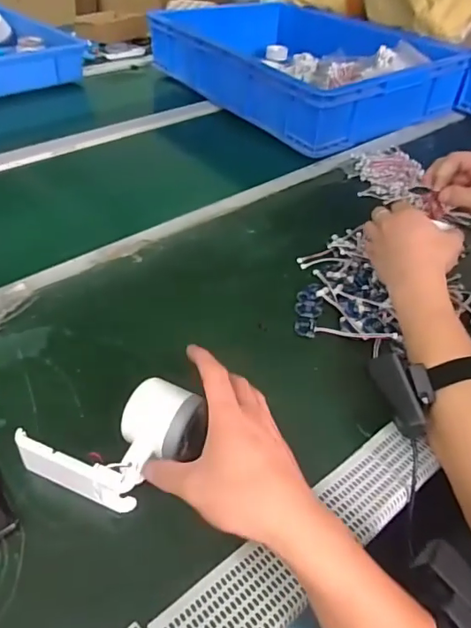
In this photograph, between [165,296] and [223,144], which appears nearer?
[165,296]

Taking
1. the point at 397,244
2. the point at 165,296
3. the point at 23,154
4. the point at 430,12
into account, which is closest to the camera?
the point at 397,244

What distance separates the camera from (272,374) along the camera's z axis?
515mm

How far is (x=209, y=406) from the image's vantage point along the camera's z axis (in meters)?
0.369

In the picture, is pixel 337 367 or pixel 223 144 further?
pixel 223 144

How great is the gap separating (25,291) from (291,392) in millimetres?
307

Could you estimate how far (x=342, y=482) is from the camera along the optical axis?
426 millimetres

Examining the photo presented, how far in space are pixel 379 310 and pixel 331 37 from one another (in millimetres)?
972

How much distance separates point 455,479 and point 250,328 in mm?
245

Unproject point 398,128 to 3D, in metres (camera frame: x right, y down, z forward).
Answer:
(0.323, -0.367, 0.989)

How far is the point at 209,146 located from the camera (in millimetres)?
1111

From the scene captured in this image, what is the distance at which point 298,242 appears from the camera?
68.5 cm

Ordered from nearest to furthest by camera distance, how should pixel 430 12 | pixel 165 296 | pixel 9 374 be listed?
1. pixel 9 374
2. pixel 165 296
3. pixel 430 12

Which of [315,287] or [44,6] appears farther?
[44,6]

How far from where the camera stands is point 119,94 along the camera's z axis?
1189 millimetres

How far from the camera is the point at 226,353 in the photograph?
53.3cm

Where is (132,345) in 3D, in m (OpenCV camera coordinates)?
(-0.109, 0.034, 0.529)

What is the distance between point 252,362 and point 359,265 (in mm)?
212

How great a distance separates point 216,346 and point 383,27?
37.87 inches

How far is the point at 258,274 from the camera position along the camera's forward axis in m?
0.618

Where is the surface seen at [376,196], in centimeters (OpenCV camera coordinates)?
(22.4, -18.7, 79.5)

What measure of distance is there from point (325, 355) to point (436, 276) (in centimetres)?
13.5

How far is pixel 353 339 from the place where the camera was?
1.795 ft
